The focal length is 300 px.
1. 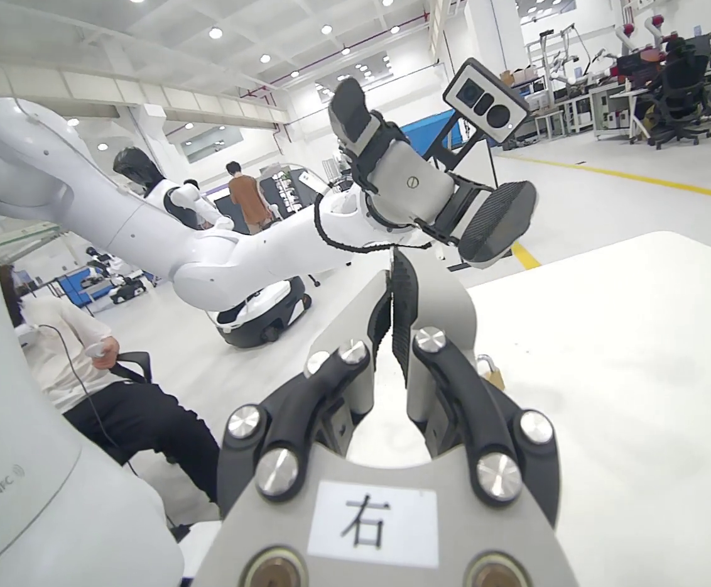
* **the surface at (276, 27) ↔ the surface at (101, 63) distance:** 270.6 centimetres
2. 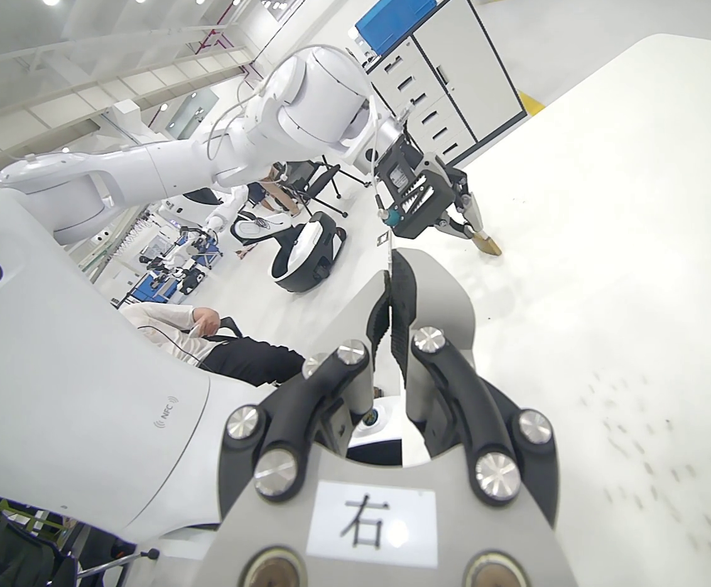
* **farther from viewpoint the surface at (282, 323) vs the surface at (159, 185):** the surface at (282, 323)
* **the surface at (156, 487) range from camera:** 35.9 centimetres
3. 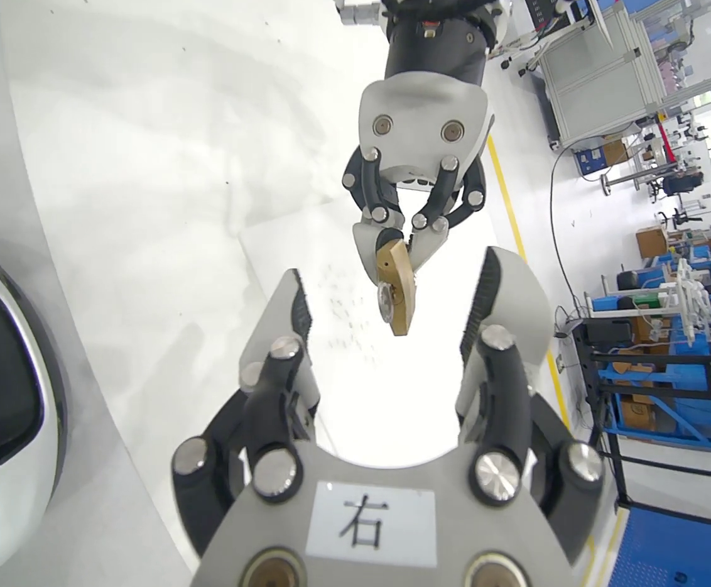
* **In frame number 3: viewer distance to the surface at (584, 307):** 267.2 centimetres
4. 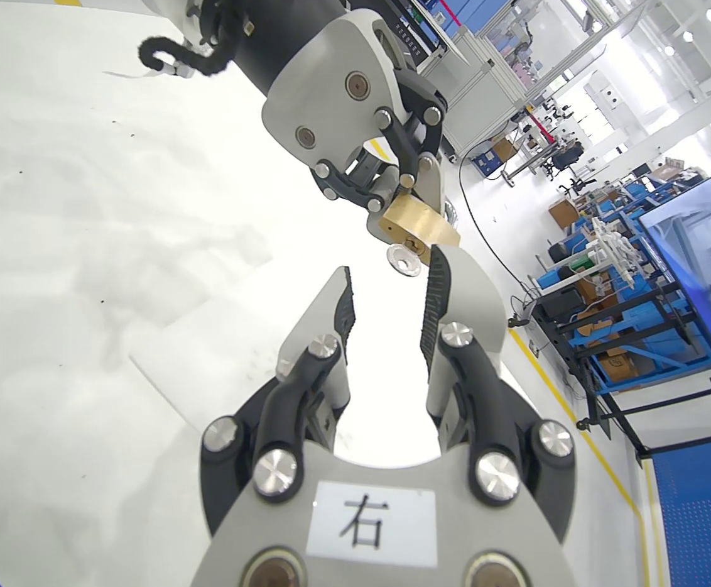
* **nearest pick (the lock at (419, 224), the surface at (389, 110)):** the surface at (389, 110)
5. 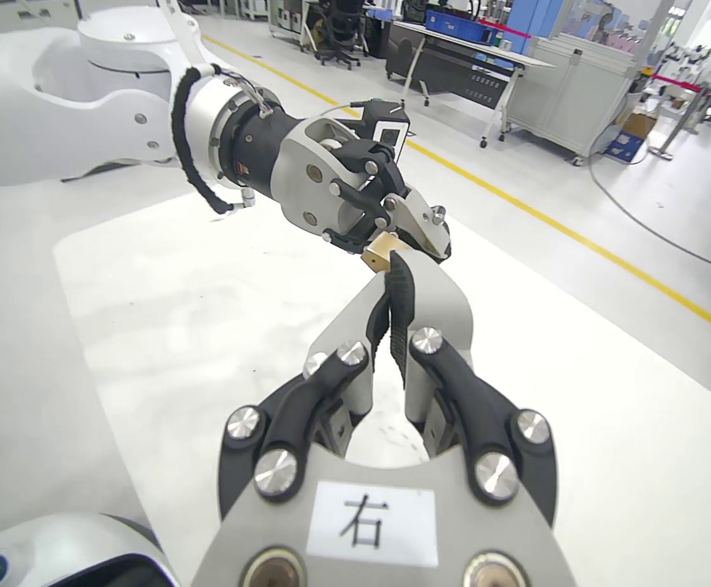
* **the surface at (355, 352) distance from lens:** 8.5 centimetres
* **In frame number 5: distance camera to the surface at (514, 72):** 237.0 centimetres
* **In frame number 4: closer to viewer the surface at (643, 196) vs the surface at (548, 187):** the surface at (643, 196)
